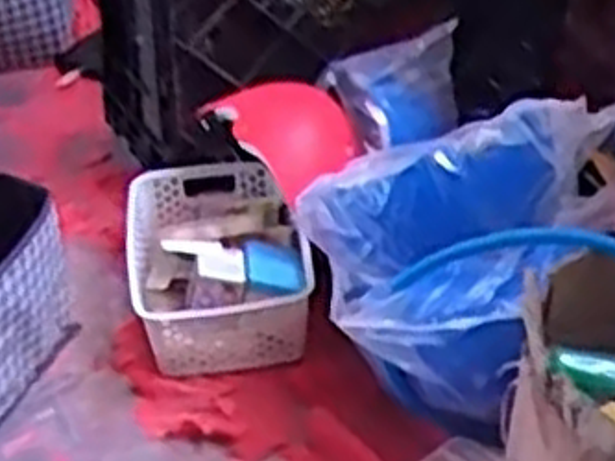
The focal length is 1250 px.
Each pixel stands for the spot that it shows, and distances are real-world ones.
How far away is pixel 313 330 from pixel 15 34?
0.842m

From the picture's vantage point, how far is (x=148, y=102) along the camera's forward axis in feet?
5.130

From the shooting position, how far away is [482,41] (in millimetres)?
1800

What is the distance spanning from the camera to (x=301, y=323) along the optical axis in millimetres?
1300

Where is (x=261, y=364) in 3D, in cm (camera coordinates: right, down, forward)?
(-4.9, 14.2, 132.0)

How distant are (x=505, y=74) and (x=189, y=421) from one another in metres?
0.823

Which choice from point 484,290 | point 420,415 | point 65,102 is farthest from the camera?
point 65,102

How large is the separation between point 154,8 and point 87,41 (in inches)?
21.92

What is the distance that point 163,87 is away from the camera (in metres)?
1.510

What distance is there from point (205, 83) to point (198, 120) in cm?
4.9

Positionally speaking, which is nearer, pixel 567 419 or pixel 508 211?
pixel 567 419

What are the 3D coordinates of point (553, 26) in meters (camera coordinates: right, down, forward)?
(0.343, -0.286, 1.792)

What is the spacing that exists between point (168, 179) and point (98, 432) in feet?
1.174

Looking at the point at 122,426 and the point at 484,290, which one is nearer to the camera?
the point at 484,290

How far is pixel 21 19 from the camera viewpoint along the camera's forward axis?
185.2 centimetres

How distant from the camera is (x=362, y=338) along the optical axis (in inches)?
43.96

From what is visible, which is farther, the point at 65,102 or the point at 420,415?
the point at 65,102

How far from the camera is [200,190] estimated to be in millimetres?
1506

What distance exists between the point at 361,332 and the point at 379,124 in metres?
0.351

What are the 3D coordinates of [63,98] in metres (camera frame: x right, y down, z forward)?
(-0.360, -0.195, 1.833)

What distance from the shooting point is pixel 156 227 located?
1506 millimetres

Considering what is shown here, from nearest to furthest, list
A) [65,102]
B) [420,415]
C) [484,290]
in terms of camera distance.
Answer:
[484,290] → [420,415] → [65,102]

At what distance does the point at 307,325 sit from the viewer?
128.8 cm
